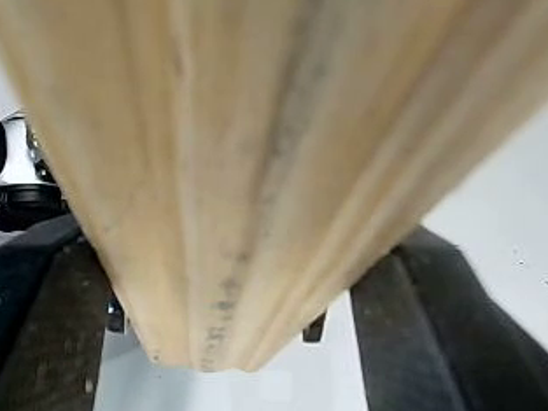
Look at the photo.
Length of the straight line joining pixel <62, 301> and pixel <393, 285>? [cm] roughly 4.6 centimetres
I'm checking: pixel <189, 336> further than 20 centimetres from the camera? True or false? false
Is the distance from the camera to pixel <88, 294> smaller than the distance from the camera to pixel <295, 214>? True or false? false
How far away does pixel <393, 285> sit from the point where this was shot? [cm] roughly 7.6 centimetres
From where this photo was taken, how far away is pixel <62, 301>? [cm] roughly 7.3 centimetres
I'd like the distance from the camera to pixel <293, 203>. [cm] roughly 6.2 centimetres
How far back from the lens is pixel <158, 301>? [cm] roughly 8.8 centimetres
